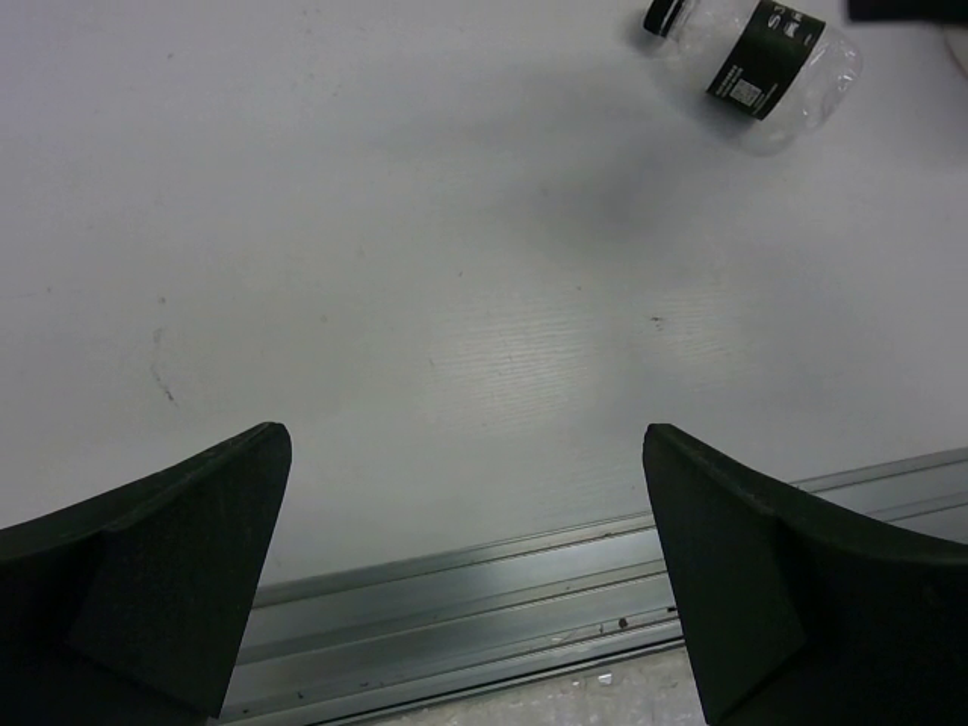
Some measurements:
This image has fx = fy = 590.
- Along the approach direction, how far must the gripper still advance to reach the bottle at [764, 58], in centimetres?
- about 28.2cm
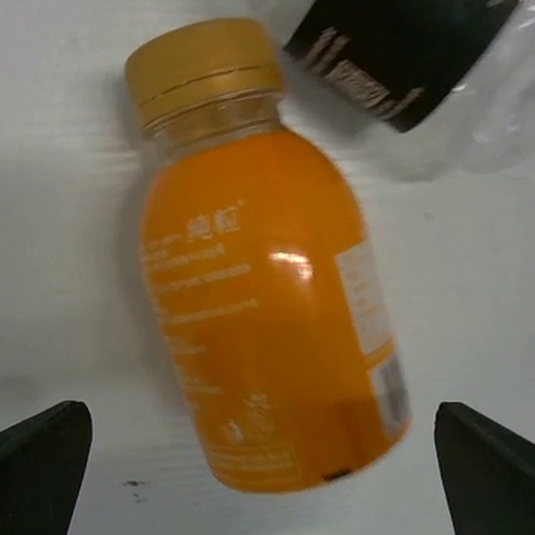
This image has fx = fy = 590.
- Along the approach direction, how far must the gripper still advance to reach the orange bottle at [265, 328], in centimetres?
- about 1.3cm
